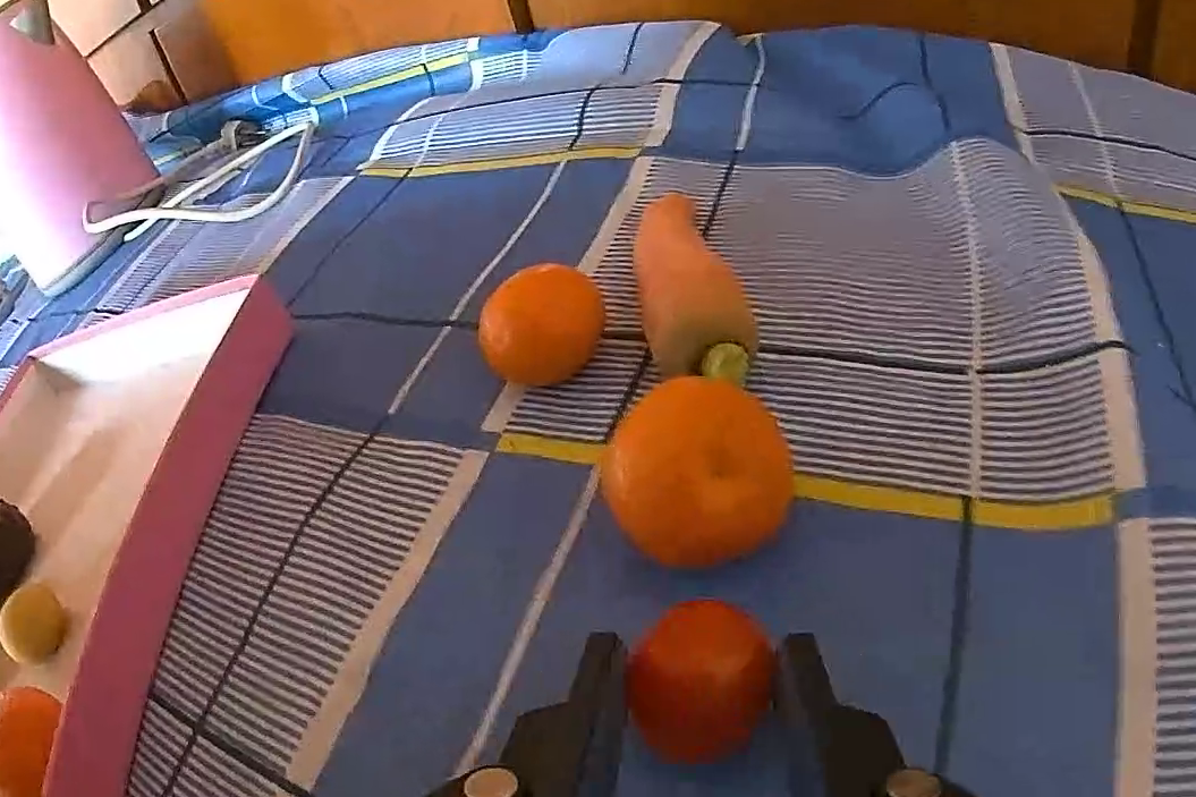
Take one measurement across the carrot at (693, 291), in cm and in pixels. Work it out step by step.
Physical size: about 2.9 cm
Endpoints: (639, 303), (741, 281)
Apparent size = sqrt((741 - 639)^2 + (303 - 281)^2) = 104 px
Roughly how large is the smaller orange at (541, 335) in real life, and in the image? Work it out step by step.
Physical size: about 3.6 cm
Endpoints: (541, 263), (541, 387)
Apparent size = 387 - 263 = 124 px
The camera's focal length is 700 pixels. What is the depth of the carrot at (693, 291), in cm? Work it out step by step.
Depth = focal length * physical size / apparent size = 700 * 2.9 / 104 = 19.5 cm
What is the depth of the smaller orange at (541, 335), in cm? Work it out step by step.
Depth = focal length * physical size / apparent size = 700 * 3.6 / 124 = 20.3 cm
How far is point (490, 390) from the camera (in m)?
0.205
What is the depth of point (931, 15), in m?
0.321
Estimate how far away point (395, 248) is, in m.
0.266
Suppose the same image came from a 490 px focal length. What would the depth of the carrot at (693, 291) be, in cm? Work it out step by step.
Depth = focal length * physical size / apparent size = 490 * 2.9 / 104 = 13.7 cm
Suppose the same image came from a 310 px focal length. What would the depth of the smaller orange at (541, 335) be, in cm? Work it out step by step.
Depth = focal length * physical size / apparent size = 310 * 3.6 / 124 = 9.0 cm
